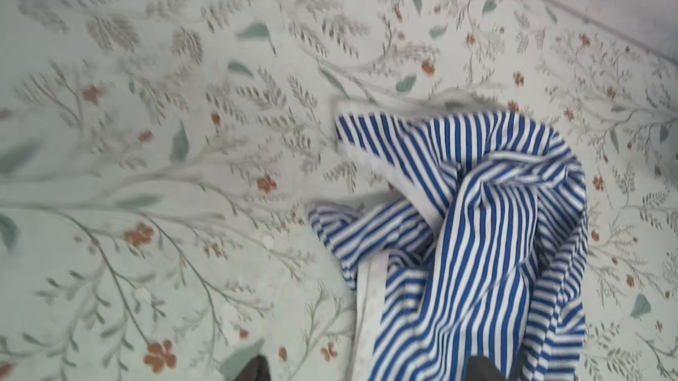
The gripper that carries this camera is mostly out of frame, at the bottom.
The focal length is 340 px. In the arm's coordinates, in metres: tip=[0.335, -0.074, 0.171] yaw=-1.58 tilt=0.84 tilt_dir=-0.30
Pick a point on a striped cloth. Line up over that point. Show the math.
Striped cloth: at (464, 260)
Spot straight below the gripper: (299, 335)
Offset right in the picture ~ 0.116 m
Offset up in the picture ~ 0.047 m
Picture right, in the arm's axes = (cos(yaw), sin(yaw)) = (cos(-1.58), sin(-1.58)) = (-0.009, -1.000)
Picture up, in the arm's axes = (-sin(yaw), cos(yaw)) = (1.000, -0.009)
Move = offset right * picture right + offset up * picture up = 0.116 * (-0.009, -1.000) + 0.047 * (1.000, -0.009) = (0.046, -0.116) m
Goal = tip + move = (0.335, -0.074) + (0.046, -0.116) = (0.381, -0.190) m
Length of the move = sqrt(0.046**2 + (-0.116)**2) = 0.125 m
Lined up to begin with (within 0.02 m)? 0.125 >= 0.02, so no
